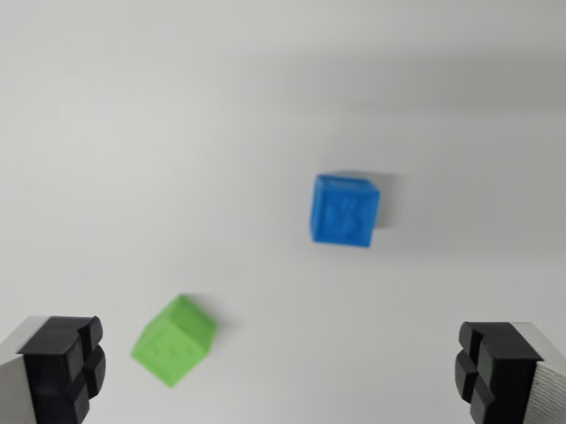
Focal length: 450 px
Estimate the real-world distance between the white counter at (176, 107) and the green plastic cube at (174, 341). I'd say 22.4cm.
In this image, is the blue plastic cube at (344, 210) narrower than 7cm? (yes/no) Yes
How much distance separates the camera from the blue plastic cube at (344, 210)? Roughly 40.4cm.
